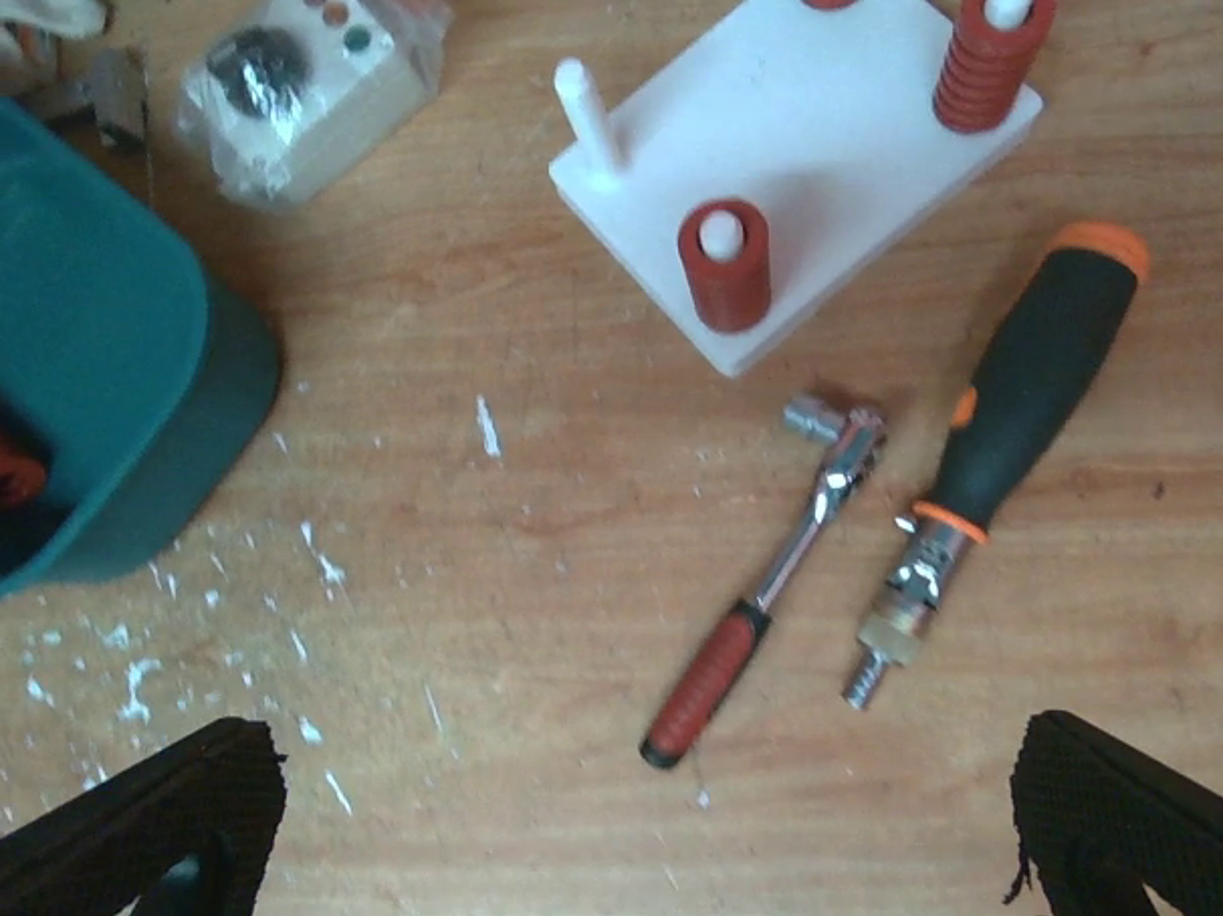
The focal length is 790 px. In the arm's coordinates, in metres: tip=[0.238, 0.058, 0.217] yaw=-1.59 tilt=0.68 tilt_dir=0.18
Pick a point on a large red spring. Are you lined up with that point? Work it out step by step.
Large red spring: pixel (989, 61)
Going straight down, the gripper lands at: (738, 678)
Gap right in the image ≈ 0.091 m
Gap up in the image ≈ 0.201 m
Image right, in the arm's axes = (cos(yaw), sin(yaw)) = (cos(-1.59), sin(-1.59)) = (-0.019, -1.000)
Image up, in the arm's axes = (-sin(yaw), cos(yaw)) = (1.000, -0.019)
Move = gap right × image right + gap up × image up = 0.091 × (-0.019, -1.000) + 0.201 × (1.000, -0.019) = (0.199, -0.095) m
New position = tip + move = (0.238, 0.058) + (0.199, -0.095) = (0.437, -0.037) m
Length of the move = √(0.199² + (-0.095)²) = 0.221 m
Lined up (within 0.02 m)? 0.221 ≥ 0.02, so no
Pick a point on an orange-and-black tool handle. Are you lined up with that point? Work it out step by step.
Orange-and-black tool handle: pixel (1046, 352)
Going straight down, the gripper lands at: (738, 678)
Gap right in the image ≈ 0.107 m
Gap up in the image ≈ 0.107 m
Image right, in the arm's axes = (cos(yaw), sin(yaw)) = (cos(-1.59), sin(-1.59)) = (-0.019, -1.000)
Image up, in the arm's axes = (-sin(yaw), cos(yaw)) = (1.000, -0.019)
Move = gap right × image right + gap up × image up = 0.107 × (-0.019, -1.000) + 0.107 × (1.000, -0.019) = (0.105, -0.109) m
New position = tip + move = (0.238, 0.058) + (0.105, -0.109) = (0.343, -0.051) m
Length of the move = √(0.105² + (-0.109)²) = 0.151 m
Lined up (within 0.02 m)? 0.151 ≥ 0.02, so no
